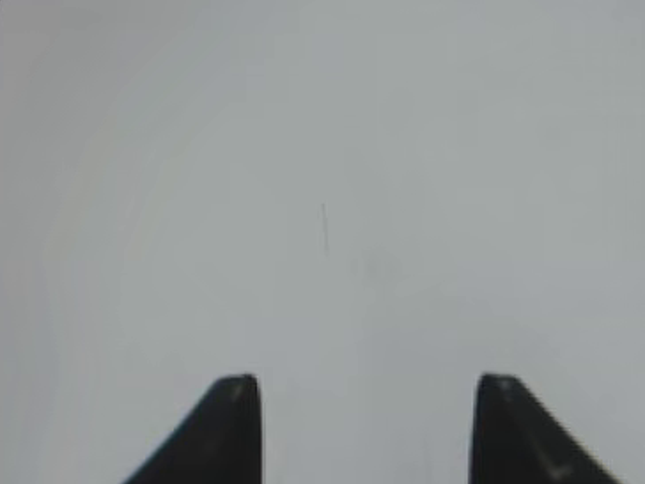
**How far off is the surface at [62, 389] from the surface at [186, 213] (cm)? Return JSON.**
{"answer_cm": 11.8}

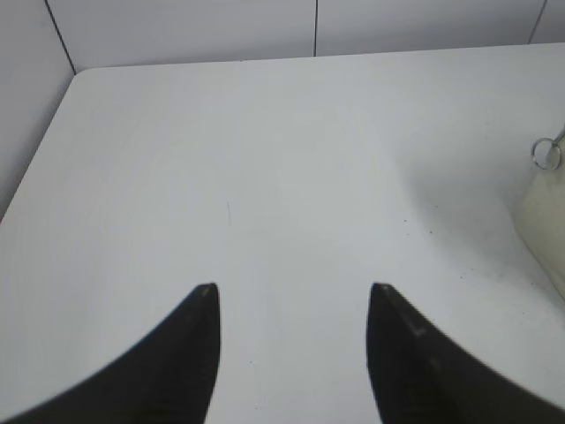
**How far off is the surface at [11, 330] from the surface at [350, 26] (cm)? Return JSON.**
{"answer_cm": 62.3}

